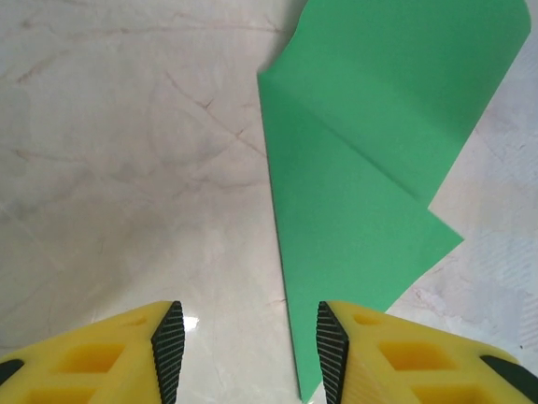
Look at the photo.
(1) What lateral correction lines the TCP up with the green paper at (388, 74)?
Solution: 5.8 cm right
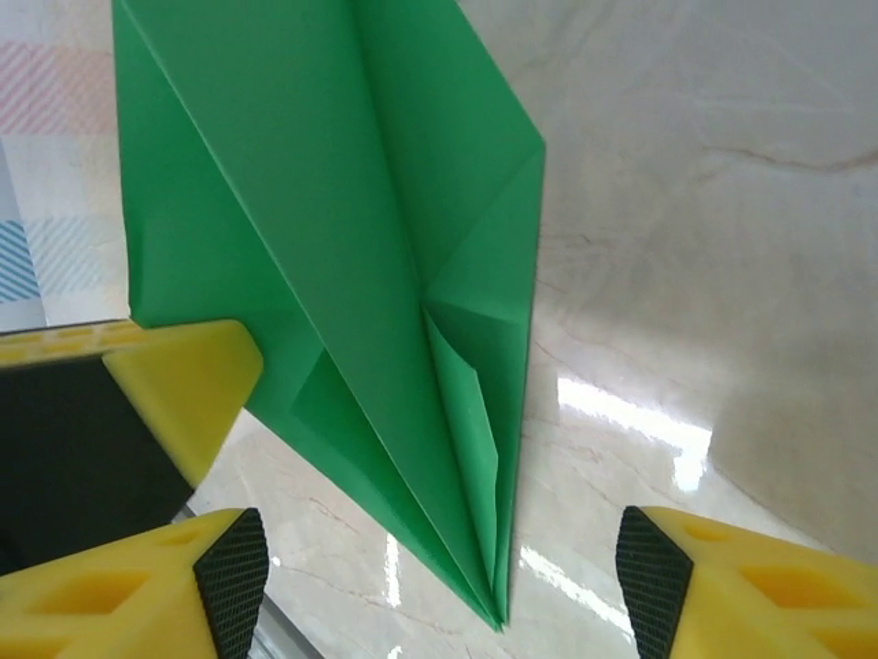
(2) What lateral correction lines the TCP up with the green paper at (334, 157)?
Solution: 2.3 cm left
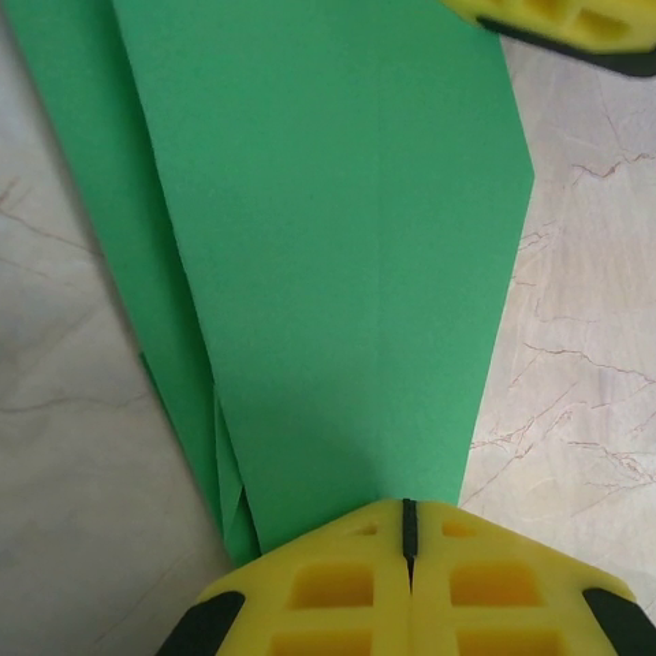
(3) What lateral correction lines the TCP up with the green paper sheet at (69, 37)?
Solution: 3.9 cm left
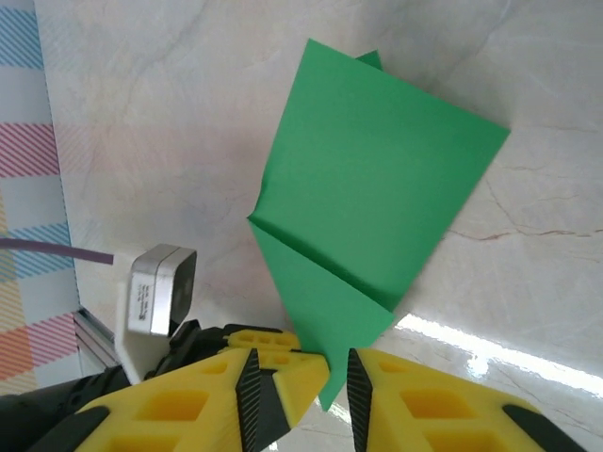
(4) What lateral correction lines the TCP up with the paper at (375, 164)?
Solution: 3.7 cm right
